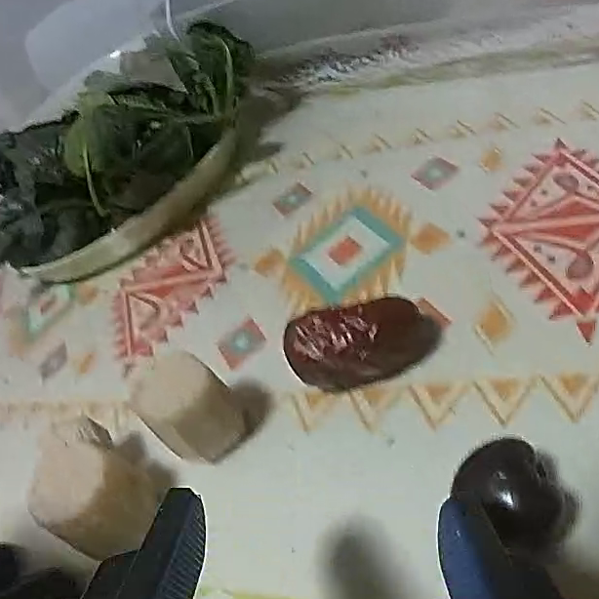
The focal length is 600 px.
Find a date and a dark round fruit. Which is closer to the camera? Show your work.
Date: at (362, 339), depth: about 18.1 cm
Dark round fruit: at (513, 491), depth: about 12.9 cm
Depths: 12.9 < 18.1
Closer to the camera: dark round fruit
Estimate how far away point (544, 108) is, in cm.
25.6
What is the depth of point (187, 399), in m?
0.179
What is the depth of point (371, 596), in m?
0.149
